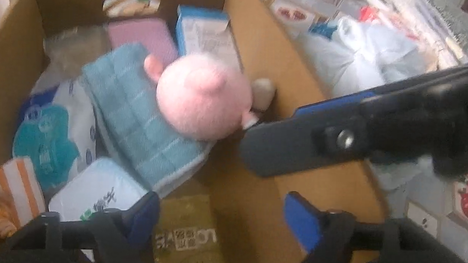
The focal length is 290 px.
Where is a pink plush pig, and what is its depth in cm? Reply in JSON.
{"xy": [202, 95], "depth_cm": 20.8}
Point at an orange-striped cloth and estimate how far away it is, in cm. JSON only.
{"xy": [15, 195], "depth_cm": 15.6}
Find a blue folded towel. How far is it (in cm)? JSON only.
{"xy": [139, 118], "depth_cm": 25.2}
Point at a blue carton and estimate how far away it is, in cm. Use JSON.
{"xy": [204, 30], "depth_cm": 33.7}
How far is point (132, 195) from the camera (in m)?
0.184
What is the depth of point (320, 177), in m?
0.199
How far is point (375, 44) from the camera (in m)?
0.294
